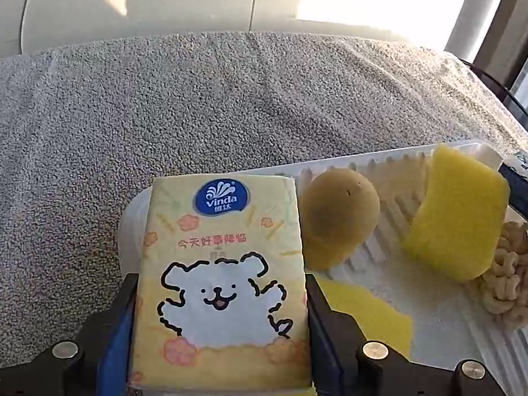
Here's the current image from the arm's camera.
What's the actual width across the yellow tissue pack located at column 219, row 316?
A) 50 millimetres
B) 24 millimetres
A
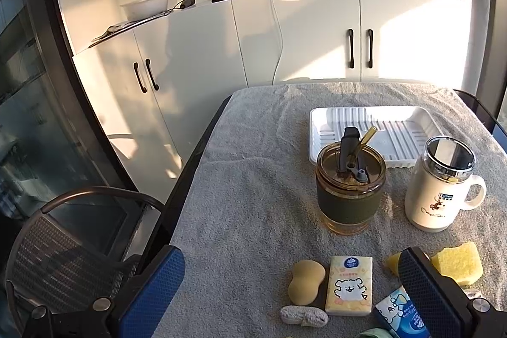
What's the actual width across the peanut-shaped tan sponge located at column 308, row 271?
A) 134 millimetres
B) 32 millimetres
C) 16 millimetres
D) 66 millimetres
B
